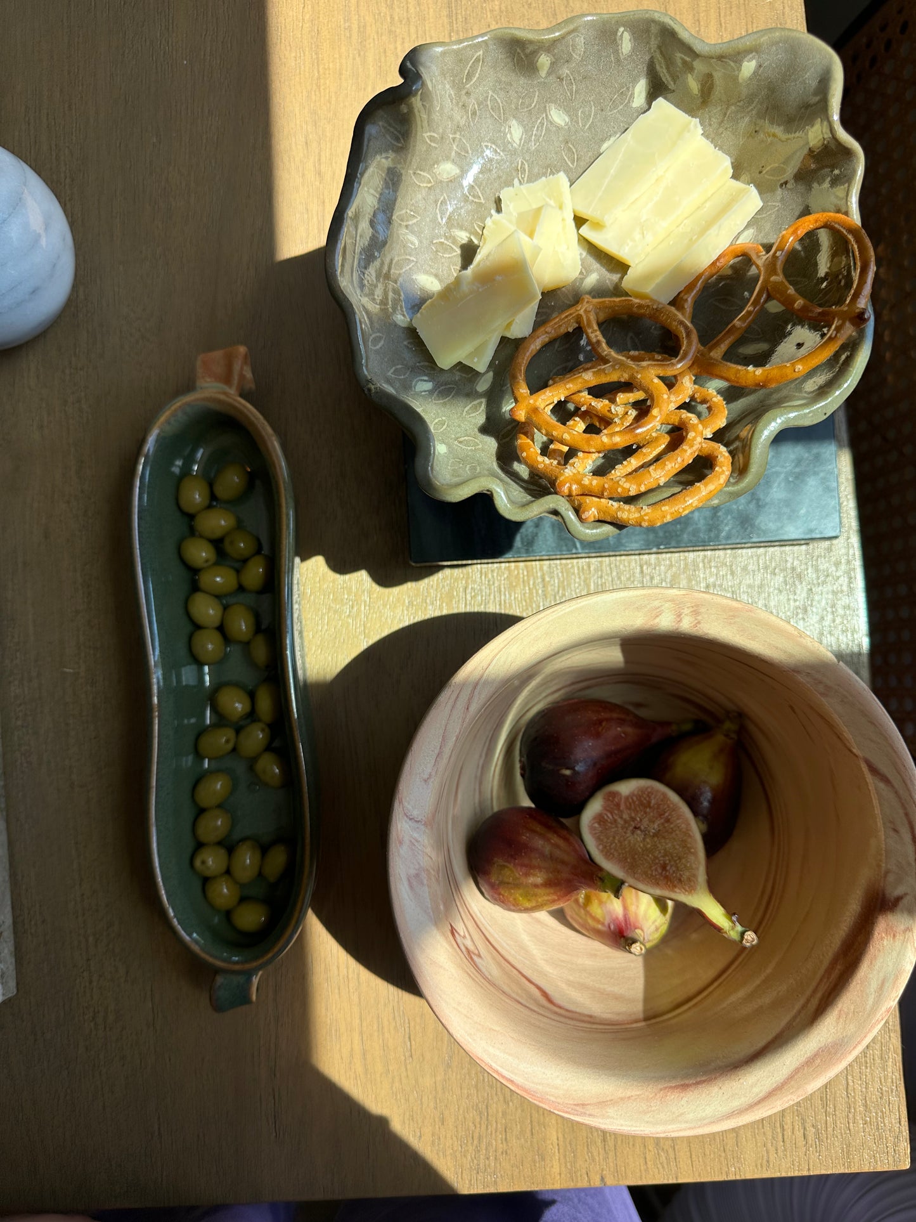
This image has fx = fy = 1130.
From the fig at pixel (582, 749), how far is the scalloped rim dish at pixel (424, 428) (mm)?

134 mm

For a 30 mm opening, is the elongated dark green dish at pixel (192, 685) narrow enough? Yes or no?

no

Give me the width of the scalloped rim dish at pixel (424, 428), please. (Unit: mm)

208 mm

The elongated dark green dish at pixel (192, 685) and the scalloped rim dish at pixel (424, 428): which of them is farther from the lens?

the elongated dark green dish

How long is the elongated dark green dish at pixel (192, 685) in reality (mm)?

276 mm

